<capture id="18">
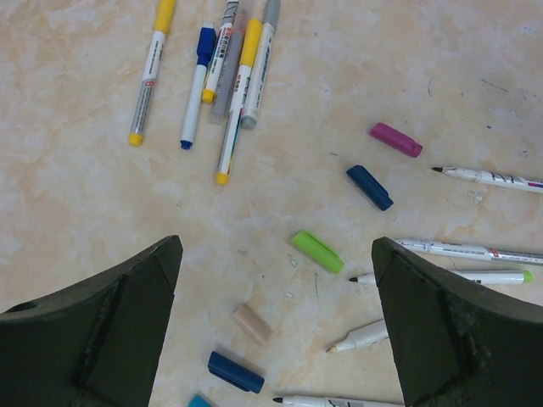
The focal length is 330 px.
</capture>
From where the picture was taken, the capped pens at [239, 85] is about 266 mm away.
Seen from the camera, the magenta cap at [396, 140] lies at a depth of 261 mm.
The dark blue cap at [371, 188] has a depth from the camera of 253 mm.
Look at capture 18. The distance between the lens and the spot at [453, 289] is 87 mm.
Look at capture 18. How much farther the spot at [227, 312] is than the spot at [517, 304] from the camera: 169 mm.
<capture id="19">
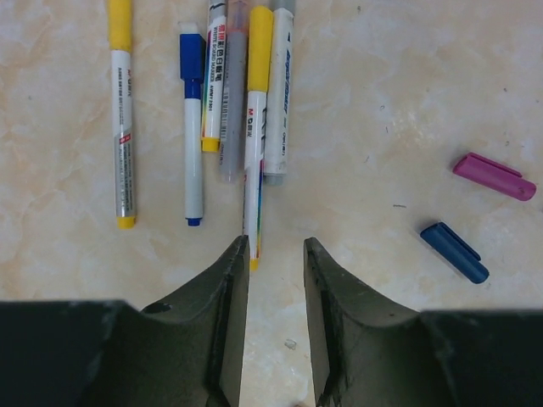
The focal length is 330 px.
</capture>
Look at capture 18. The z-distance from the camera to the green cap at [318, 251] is 244 mm.
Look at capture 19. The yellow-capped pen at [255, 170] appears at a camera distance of 181 mm.
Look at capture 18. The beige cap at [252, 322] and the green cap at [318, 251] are 70 mm apart.
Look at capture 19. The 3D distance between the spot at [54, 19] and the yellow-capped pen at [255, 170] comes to 148 mm.
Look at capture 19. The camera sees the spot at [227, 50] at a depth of 177 mm.
